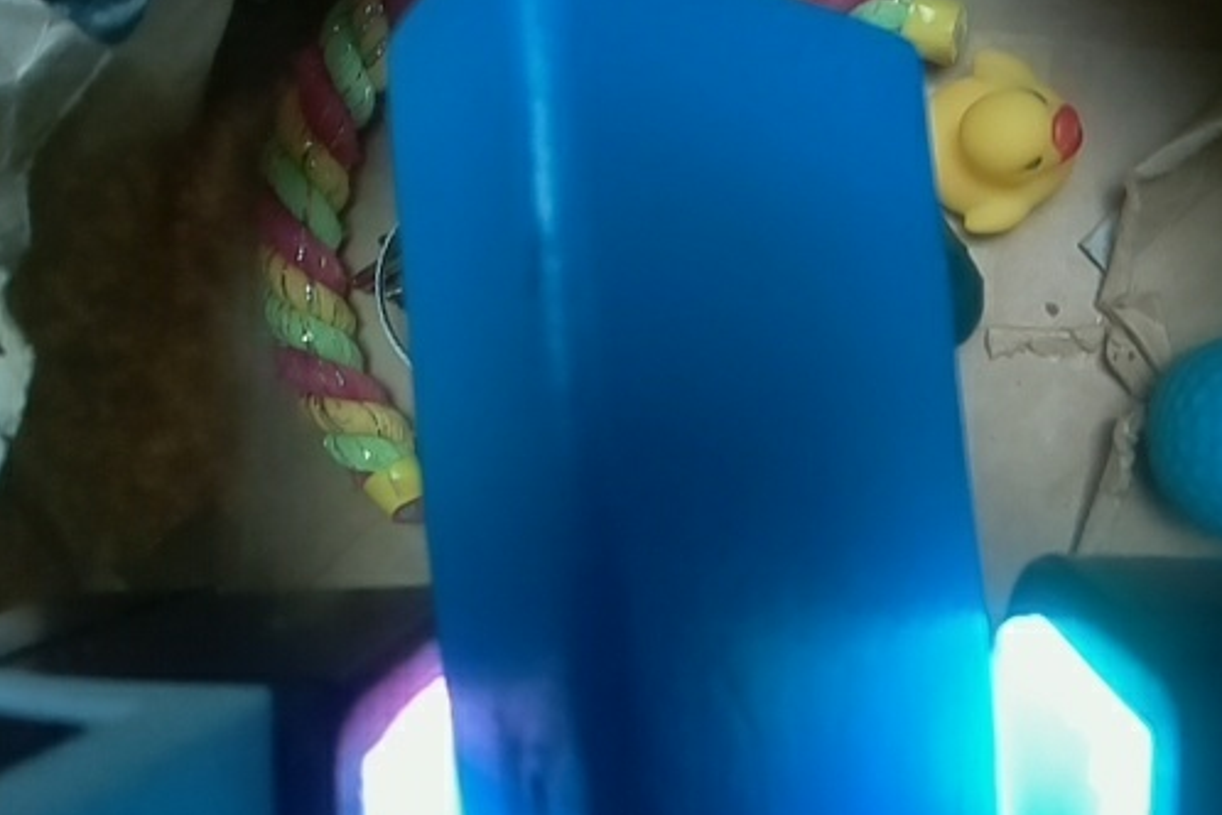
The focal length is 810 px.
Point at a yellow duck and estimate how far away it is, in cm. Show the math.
Pixel: (1007, 136)
Opposite edges: (945, 86), (1045, 197)
Size in pixels = √((1045 - 945)² + (197 - 86)²) = 149 px
Actual size ≈ 2.9 cm
Distance from the camera = focal length · actual size / size in pixels = 810 · 2.9 / 149 = 15.8 cm
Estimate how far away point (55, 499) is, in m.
0.138
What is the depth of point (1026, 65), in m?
0.168
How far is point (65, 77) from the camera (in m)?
0.090
